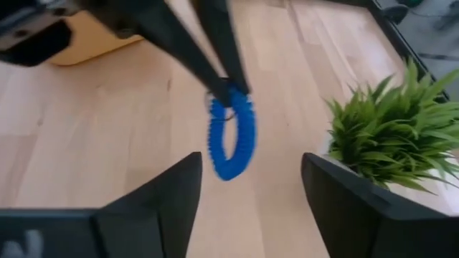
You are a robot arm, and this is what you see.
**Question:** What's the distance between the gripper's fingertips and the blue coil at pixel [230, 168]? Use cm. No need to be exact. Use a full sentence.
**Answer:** The gap between the jaw tips and the blue coil at pixel [230, 168] is about 2 cm.

